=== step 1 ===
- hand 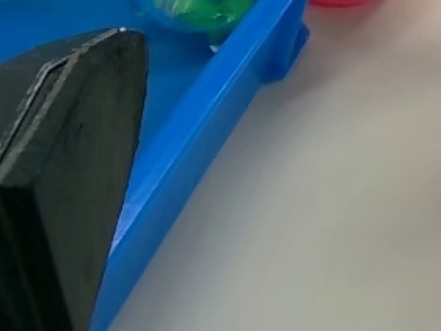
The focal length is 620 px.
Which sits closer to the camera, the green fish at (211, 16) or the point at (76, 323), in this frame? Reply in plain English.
The point at (76, 323), by the look of it.
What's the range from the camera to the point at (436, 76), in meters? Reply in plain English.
0.307 meters or so.
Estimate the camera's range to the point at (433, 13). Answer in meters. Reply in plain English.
Roughly 0.342 meters from the viewpoint.
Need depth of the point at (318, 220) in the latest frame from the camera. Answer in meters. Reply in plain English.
0.243 meters from the camera.
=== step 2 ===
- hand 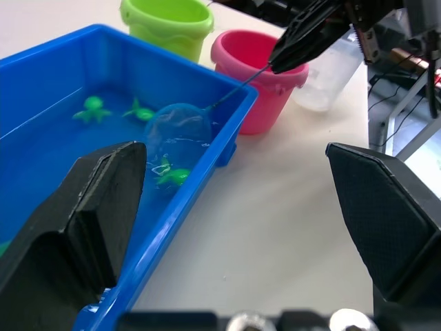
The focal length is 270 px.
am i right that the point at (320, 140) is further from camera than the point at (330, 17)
yes
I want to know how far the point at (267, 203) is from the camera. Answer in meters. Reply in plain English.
Around 0.267 meters.
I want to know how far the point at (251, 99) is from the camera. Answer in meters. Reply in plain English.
About 0.248 meters.
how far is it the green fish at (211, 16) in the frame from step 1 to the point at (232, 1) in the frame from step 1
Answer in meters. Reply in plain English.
Around 0.012 meters, point to point.
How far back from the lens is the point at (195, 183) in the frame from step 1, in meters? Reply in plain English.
About 0.243 meters from the camera.
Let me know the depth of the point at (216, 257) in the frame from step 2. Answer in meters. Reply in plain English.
It's roughly 0.215 meters from the lens.
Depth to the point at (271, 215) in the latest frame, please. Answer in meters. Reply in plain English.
The point at (271, 215) in the latest frame sits about 0.258 meters away.
